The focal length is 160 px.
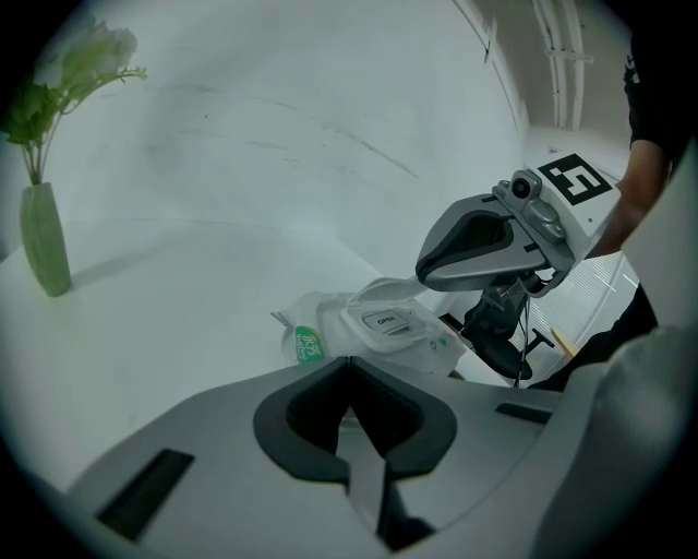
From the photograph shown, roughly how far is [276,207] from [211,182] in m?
0.186

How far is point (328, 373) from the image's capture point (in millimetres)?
85

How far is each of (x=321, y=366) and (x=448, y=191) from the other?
1.045 m

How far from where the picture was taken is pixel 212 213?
33.7 centimetres

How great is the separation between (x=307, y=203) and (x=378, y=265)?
0.456 meters

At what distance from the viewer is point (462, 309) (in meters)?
2.193

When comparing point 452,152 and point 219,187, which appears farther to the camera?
point 452,152

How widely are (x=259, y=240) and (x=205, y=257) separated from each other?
13.7 centimetres

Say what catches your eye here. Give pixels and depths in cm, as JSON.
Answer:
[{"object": "pack", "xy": [328, 341], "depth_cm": 12.8}]

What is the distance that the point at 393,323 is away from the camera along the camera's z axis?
0.158 m

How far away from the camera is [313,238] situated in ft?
1.582

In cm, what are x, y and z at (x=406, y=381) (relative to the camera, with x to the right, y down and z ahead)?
(2.7, 5.0, 7.1)

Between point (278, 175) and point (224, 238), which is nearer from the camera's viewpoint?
point (224, 238)

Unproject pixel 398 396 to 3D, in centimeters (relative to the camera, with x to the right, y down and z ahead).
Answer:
(2.2, 5.4, 6.4)

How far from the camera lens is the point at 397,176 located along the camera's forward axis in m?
0.571

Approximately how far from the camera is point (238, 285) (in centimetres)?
20.4

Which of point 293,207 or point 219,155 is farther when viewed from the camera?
point 293,207

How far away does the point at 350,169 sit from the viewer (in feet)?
1.544
